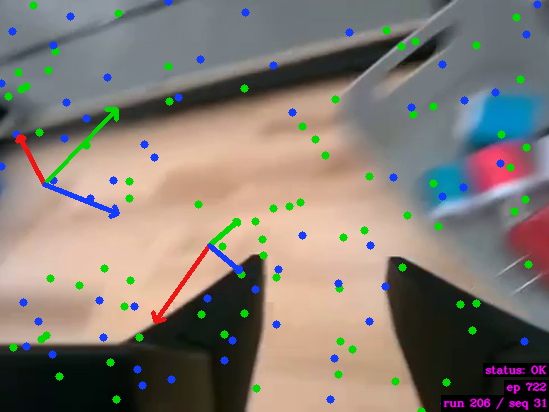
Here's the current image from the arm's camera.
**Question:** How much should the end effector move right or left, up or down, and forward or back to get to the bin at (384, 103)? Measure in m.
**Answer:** right 0.056 meters; up 0.033 meters; forward 0.181 meters

